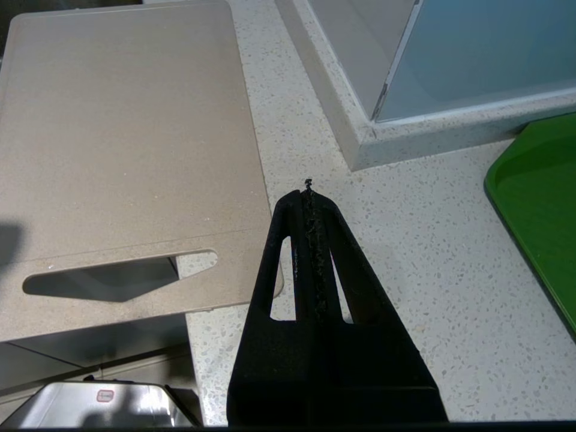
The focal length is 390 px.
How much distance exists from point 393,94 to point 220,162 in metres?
0.156

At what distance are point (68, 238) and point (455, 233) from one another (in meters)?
0.321

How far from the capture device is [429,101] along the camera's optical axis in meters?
0.327

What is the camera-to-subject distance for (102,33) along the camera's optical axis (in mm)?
425

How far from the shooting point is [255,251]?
12.14 inches

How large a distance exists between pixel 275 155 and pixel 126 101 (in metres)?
0.162

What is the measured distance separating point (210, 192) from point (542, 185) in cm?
30.1

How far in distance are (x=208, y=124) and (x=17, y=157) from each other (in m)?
0.178

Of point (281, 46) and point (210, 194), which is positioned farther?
point (281, 46)

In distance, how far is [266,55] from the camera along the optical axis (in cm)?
42.5

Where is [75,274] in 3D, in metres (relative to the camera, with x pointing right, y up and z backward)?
(-0.169, -0.046, -0.295)

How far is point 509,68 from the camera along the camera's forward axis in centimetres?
32.0

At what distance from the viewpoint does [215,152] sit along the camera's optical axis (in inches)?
13.91

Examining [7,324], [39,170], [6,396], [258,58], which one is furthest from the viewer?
[6,396]

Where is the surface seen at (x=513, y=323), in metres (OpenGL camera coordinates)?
(0.171, -0.081, -0.299)

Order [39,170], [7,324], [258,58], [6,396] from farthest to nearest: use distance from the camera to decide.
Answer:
[6,396], [258,58], [39,170], [7,324]

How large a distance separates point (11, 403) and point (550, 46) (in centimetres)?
132.5

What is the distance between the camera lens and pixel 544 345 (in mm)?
293

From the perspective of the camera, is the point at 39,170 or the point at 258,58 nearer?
the point at 39,170

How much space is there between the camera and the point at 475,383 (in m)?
0.274

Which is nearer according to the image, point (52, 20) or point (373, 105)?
point (373, 105)

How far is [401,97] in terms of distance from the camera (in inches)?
12.25

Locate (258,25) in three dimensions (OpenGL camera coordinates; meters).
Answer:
(-0.036, 0.222, -0.450)
